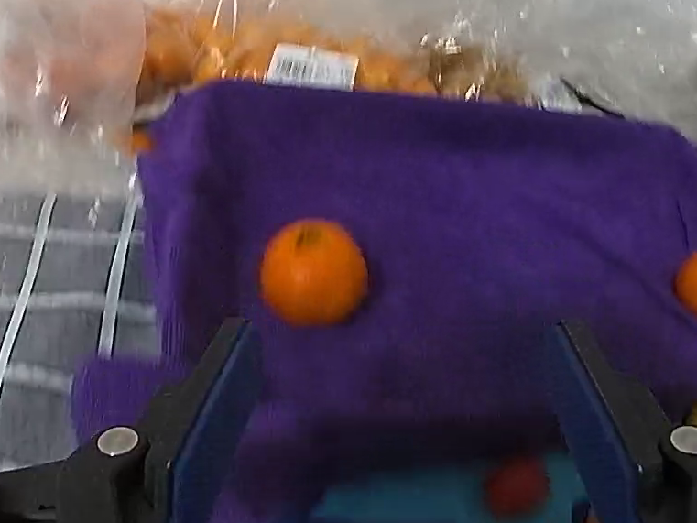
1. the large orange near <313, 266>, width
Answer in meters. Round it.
0.04 m
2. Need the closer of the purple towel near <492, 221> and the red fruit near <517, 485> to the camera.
the red fruit
